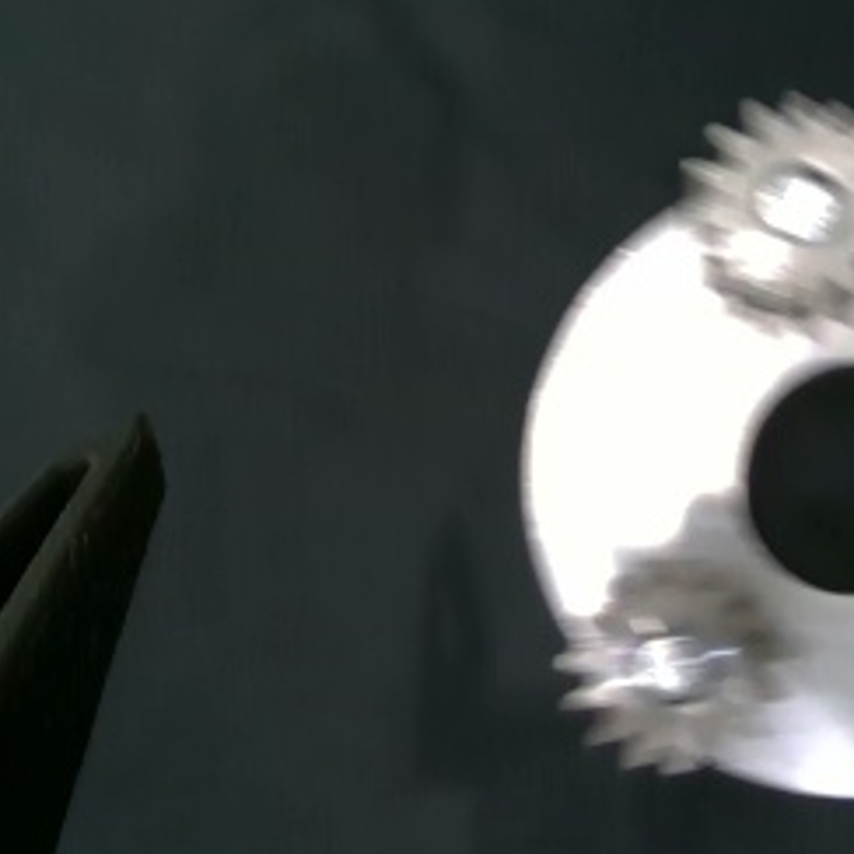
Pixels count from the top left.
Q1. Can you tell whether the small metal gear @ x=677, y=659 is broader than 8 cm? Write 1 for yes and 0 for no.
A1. 0

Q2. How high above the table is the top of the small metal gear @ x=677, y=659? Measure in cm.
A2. 3.7 cm.

